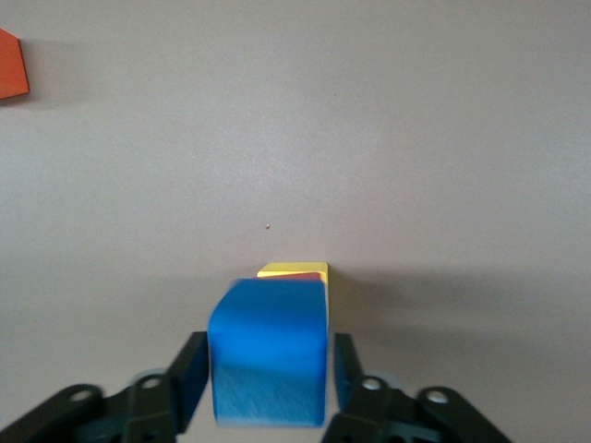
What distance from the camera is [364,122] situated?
0.939 feet

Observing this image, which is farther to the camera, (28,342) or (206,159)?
(28,342)

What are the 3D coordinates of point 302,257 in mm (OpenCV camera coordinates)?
(4, 29, 296)

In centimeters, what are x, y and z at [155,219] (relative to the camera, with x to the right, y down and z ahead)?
(-12.2, -0.3, 30.7)

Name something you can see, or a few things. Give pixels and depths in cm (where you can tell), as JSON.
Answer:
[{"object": "red cube", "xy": [297, 275]}, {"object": "blue cube", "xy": [270, 351], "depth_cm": 14.2}]

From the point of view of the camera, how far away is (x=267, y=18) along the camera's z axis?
0.953ft

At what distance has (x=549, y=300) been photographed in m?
0.279

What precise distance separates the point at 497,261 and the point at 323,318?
196 millimetres

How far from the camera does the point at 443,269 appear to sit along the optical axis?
0.936ft

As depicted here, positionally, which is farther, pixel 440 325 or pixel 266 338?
pixel 440 325

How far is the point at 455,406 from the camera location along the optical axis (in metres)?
0.102

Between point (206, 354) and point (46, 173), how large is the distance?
0.870ft

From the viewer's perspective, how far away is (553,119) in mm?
274

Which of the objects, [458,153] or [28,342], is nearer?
[458,153]

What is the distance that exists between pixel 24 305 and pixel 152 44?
0.260 metres

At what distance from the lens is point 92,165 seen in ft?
1.018

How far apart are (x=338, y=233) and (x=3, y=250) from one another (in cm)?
30.3

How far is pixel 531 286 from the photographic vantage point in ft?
0.919
